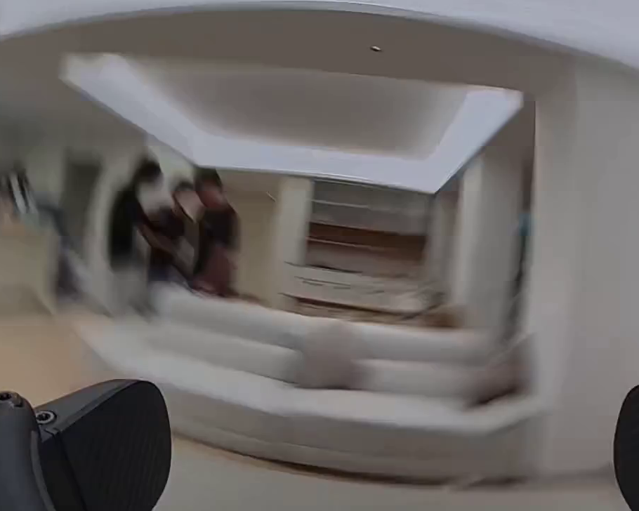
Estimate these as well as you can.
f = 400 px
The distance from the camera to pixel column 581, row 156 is 1718 mm.
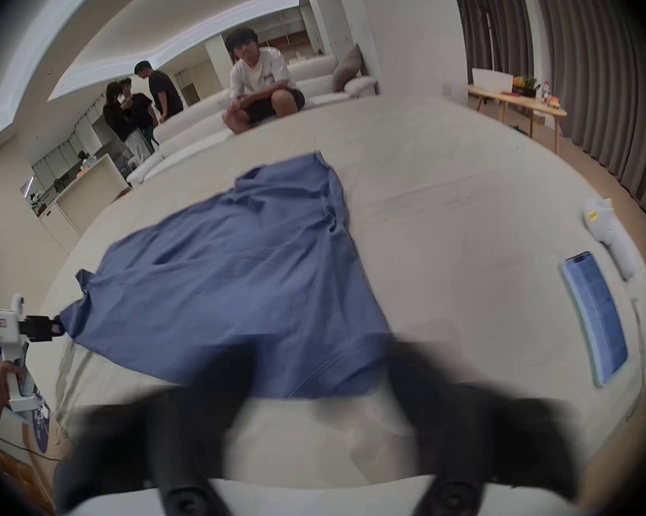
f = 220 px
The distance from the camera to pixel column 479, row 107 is 1197 mm.
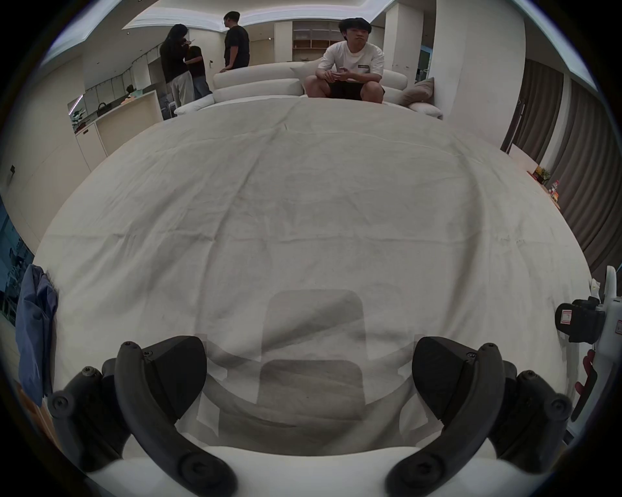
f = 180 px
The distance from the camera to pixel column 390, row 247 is 113 mm.
